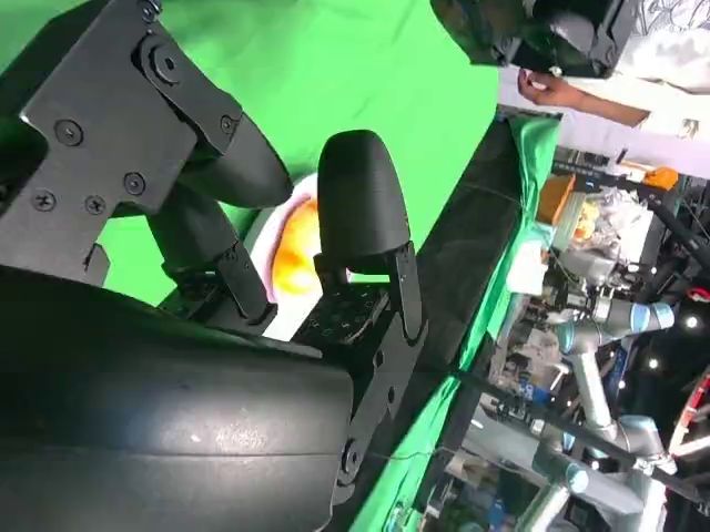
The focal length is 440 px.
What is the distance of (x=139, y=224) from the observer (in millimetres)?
272

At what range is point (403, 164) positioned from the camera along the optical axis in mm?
567

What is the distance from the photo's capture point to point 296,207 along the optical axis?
385mm

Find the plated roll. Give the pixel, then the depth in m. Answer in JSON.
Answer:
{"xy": [291, 253], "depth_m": 0.382}

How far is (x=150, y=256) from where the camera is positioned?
11.31 inches

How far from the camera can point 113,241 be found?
0.259 meters

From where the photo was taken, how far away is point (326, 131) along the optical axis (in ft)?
1.323
